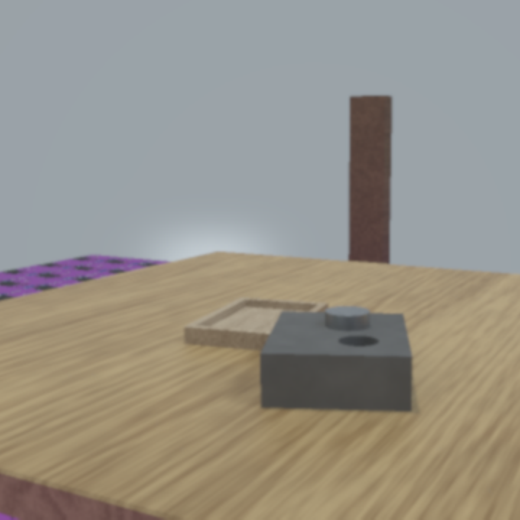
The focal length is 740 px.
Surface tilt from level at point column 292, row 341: 0 deg
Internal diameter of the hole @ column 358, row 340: 32 millimeters
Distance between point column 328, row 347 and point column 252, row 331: 160 millimeters
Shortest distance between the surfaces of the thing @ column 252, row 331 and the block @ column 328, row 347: 9 millimeters
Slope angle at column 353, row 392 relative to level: 90 deg
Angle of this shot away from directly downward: 81 deg
